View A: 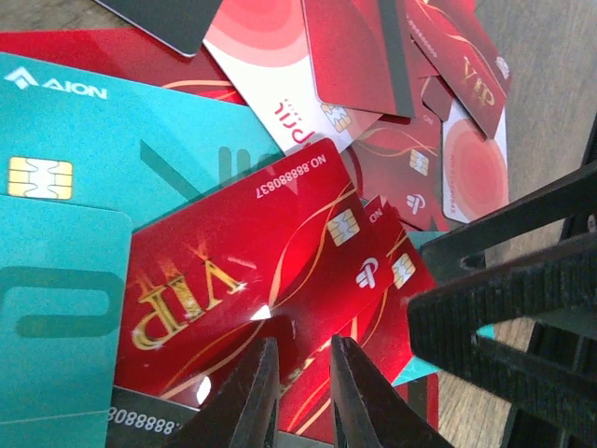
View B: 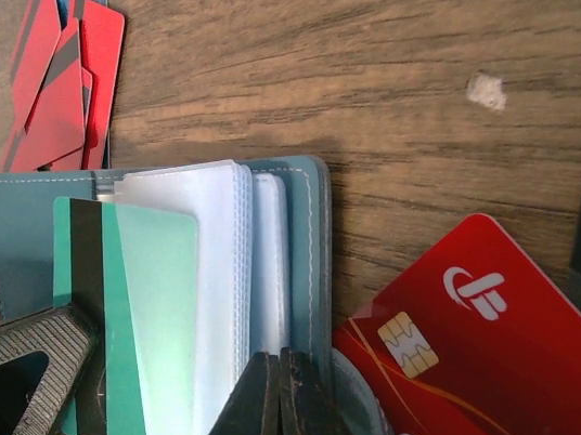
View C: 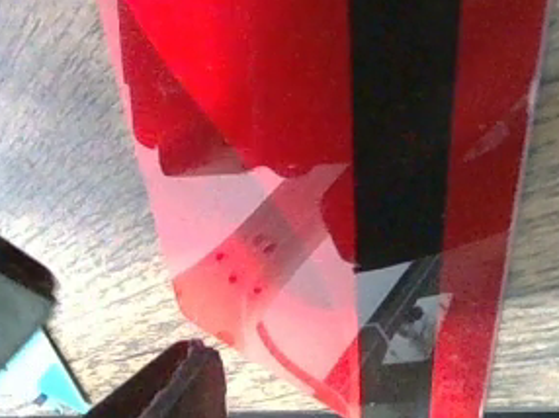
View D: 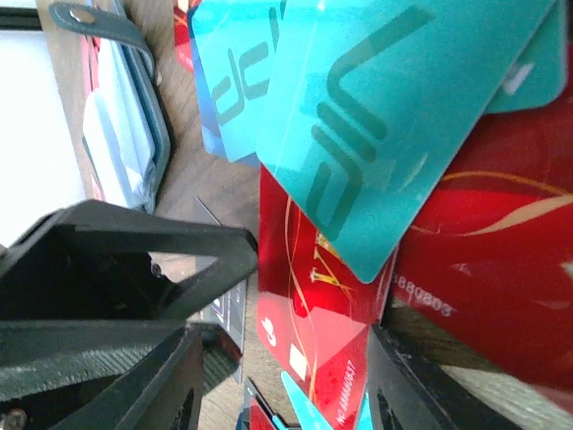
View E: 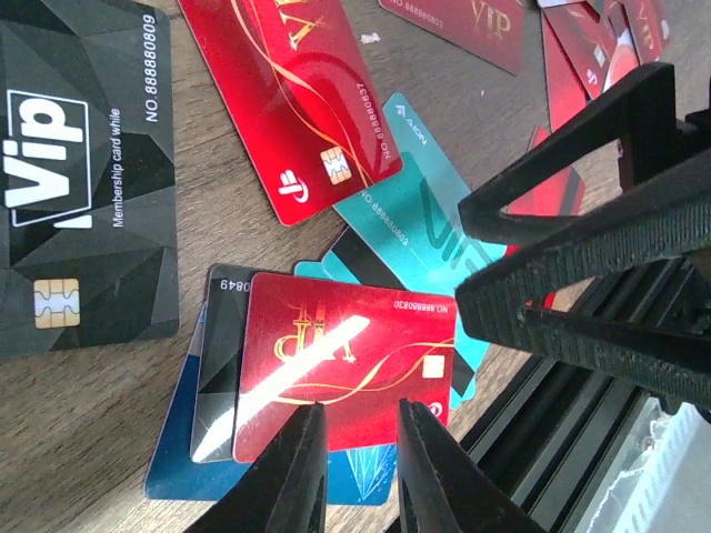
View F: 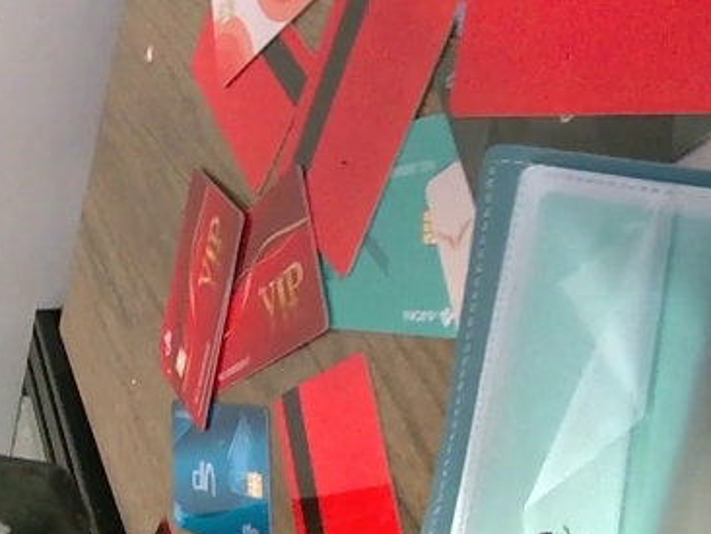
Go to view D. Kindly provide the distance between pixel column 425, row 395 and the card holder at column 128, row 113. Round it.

8 inches

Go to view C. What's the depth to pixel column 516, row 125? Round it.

2 inches

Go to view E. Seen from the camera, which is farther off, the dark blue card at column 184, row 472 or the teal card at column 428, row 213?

the teal card

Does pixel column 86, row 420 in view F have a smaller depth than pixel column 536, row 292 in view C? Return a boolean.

false

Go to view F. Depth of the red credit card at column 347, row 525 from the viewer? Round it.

8 inches

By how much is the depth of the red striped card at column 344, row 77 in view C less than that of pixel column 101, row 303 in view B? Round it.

2 inches

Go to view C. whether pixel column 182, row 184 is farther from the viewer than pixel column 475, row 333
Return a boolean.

true

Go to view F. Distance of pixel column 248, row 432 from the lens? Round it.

10 inches

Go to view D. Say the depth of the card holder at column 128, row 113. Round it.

9 inches

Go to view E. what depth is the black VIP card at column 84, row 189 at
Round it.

4 inches

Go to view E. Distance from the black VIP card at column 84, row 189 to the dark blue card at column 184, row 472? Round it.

3 inches

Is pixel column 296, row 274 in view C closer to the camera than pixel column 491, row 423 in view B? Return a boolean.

false

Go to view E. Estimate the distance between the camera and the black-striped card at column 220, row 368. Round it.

5 inches

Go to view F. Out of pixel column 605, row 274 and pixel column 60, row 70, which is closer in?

pixel column 605, row 274

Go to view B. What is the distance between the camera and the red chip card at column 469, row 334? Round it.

3 inches

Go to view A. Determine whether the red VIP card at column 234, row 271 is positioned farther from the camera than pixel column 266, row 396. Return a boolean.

true

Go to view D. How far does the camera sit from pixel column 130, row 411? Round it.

2 inches

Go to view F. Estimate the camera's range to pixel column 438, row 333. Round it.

7 inches

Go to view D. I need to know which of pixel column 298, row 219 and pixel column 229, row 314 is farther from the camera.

pixel column 229, row 314

